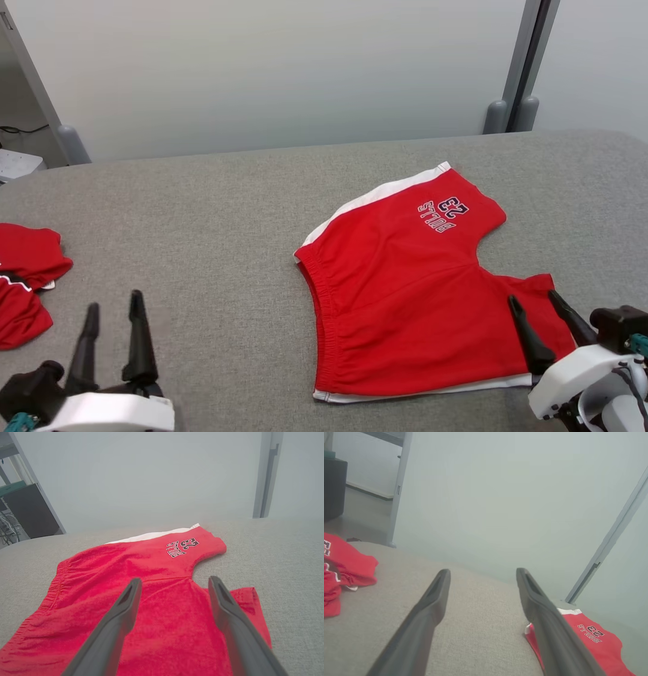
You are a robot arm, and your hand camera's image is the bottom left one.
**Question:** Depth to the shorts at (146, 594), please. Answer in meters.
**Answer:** 0.222 m

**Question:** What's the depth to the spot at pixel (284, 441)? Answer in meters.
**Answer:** 0.538 m

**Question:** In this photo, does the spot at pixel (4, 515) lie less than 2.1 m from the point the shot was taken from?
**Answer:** Yes

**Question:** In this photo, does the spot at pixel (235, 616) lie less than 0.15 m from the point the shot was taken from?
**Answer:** Yes

